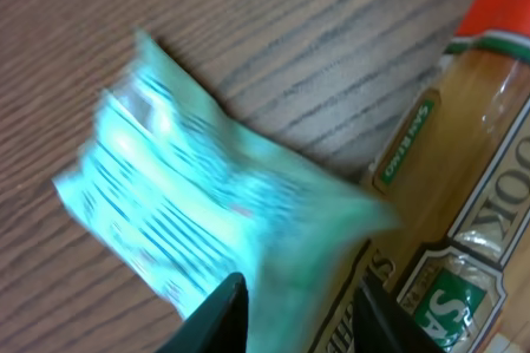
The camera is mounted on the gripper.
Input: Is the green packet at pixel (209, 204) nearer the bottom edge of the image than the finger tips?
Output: No.
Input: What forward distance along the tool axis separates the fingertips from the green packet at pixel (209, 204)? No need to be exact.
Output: About 2 inches.
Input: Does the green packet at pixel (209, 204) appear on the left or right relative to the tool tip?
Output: Left.
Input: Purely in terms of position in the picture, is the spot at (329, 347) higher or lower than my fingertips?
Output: Lower.
